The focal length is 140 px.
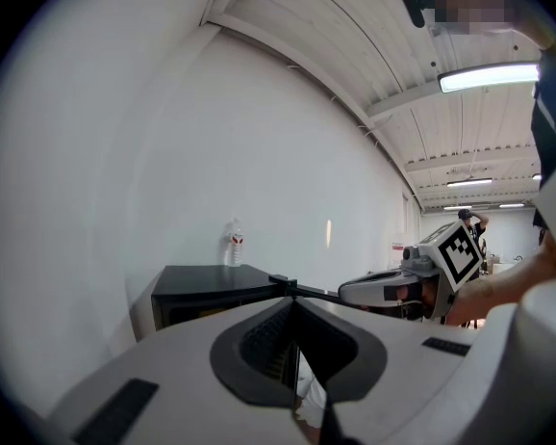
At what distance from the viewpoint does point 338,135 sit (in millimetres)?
1292

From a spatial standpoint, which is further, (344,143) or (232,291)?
(344,143)

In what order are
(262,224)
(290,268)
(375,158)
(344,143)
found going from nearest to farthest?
(262,224) → (290,268) → (344,143) → (375,158)

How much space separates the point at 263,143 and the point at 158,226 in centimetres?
70.3

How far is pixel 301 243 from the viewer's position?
94.6 cm

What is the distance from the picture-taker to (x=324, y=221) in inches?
42.77

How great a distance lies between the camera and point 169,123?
52.4 centimetres

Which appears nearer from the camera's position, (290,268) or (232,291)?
(232,291)

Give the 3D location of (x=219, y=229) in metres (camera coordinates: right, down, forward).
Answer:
(-0.276, 0.033, 0.668)

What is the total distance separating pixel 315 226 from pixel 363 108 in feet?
5.692

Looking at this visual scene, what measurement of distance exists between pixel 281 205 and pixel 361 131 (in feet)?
5.922

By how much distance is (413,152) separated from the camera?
2026mm

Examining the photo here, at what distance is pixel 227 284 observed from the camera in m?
0.385

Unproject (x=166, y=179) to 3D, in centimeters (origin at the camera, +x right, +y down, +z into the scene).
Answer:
(-47.6, -18.4, 53.5)

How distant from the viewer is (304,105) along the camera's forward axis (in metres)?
1.044

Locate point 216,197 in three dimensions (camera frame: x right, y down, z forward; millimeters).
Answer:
(-291, -117, 668)

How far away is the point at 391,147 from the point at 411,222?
9.903 ft

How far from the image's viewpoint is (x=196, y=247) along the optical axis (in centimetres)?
60.3

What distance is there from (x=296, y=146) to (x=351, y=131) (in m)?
1.076

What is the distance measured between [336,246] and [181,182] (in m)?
1.152

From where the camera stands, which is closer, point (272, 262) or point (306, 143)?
point (272, 262)

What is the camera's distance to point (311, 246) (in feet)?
3.265

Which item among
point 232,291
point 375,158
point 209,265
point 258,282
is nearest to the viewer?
point 232,291
